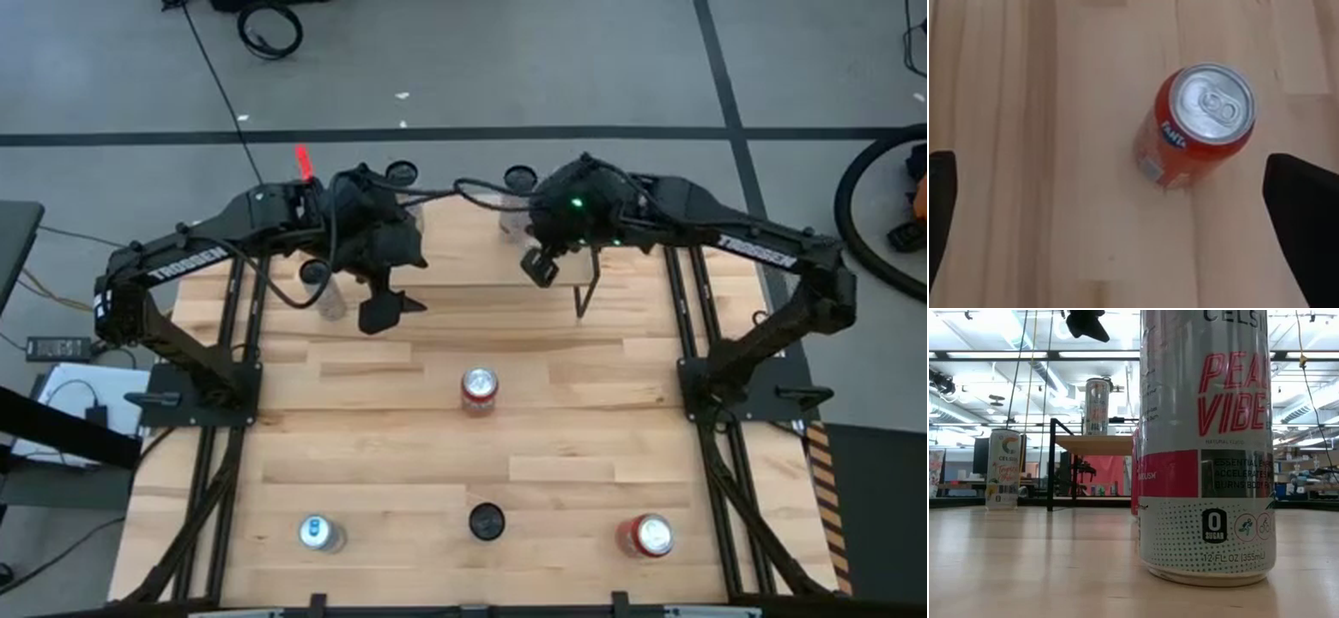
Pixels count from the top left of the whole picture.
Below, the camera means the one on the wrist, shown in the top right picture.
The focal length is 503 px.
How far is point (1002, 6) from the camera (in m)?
0.476
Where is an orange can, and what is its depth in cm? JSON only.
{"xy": [1194, 127], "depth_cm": 31.0}
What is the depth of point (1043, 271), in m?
0.391
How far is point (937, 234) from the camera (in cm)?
9.5
